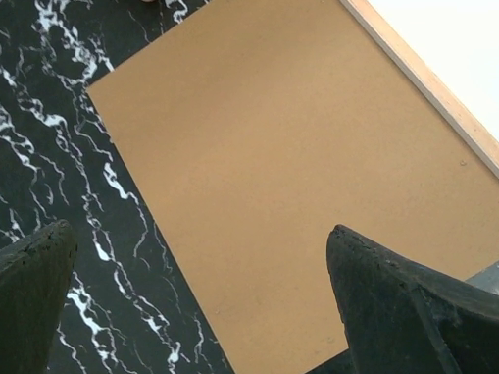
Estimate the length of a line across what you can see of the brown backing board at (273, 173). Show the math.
True span: about 30.1 cm
Opposite edges: (164, 237), (417, 90)
Apparent span = sqrt((417 - 164)^2 + (237 - 90)^2) = 293 px
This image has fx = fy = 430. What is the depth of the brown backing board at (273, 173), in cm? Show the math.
Distance from the camera = focal length * true span / apparent span = 430 * 30.1 / 293 = 44.2 cm
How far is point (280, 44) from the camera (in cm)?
47.6
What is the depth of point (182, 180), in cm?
47.3
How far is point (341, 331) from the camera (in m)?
0.392
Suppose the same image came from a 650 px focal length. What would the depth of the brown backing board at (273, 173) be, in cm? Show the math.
Distance from the camera = focal length * true span / apparent span = 650 * 30.1 / 293 = 66.8 cm
